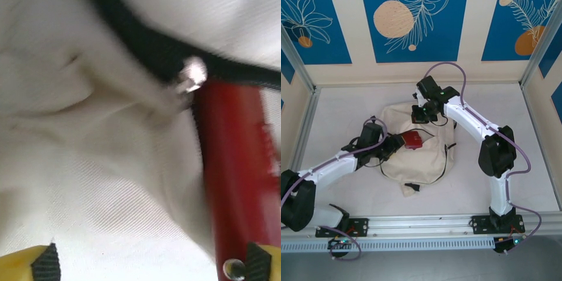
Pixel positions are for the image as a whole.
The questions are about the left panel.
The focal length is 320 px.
The pencil case located at 238,191 sits 0.04 m from the gripper's fingertips.
